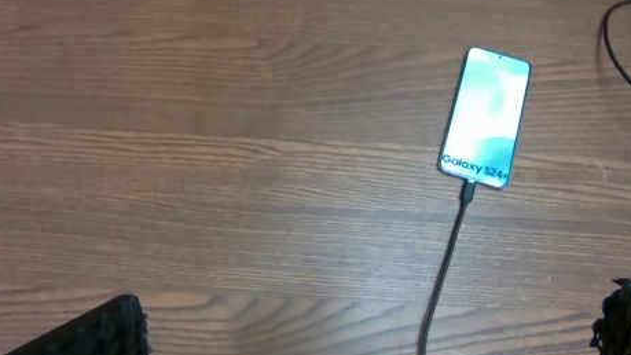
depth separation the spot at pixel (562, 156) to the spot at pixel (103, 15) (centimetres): 7.4
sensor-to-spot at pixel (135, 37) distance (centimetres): 52.6
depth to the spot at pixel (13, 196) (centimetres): 48.0
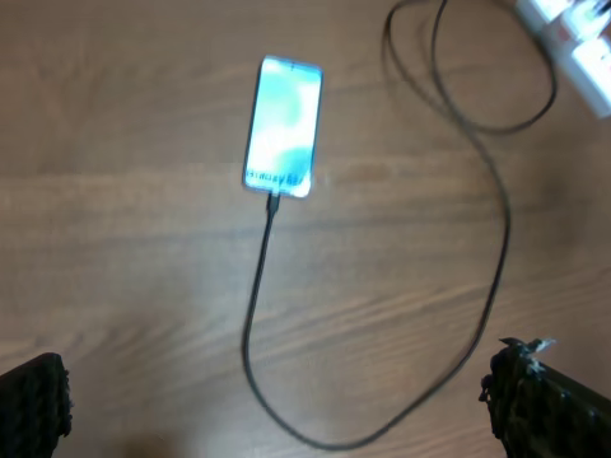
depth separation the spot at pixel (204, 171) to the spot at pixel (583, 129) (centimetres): 14.9
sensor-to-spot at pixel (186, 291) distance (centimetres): 42.0
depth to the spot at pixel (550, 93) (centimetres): 59.1
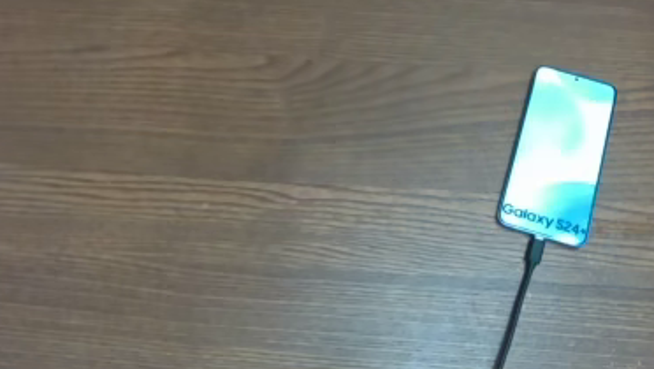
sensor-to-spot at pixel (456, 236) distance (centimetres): 45.9
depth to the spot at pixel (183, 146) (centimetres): 50.3
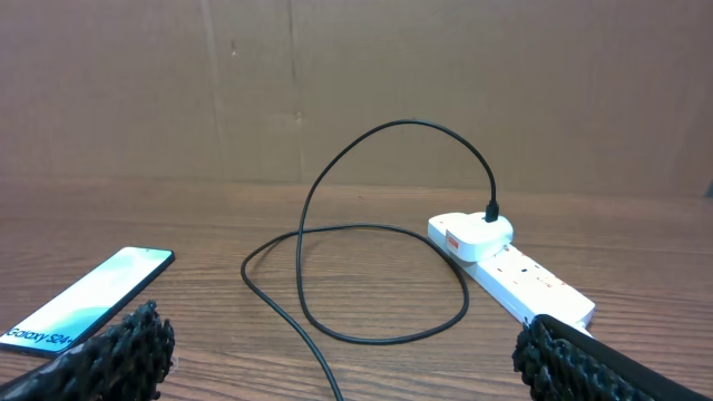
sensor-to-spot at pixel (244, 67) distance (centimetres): 58.7
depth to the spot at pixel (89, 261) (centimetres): 44.4
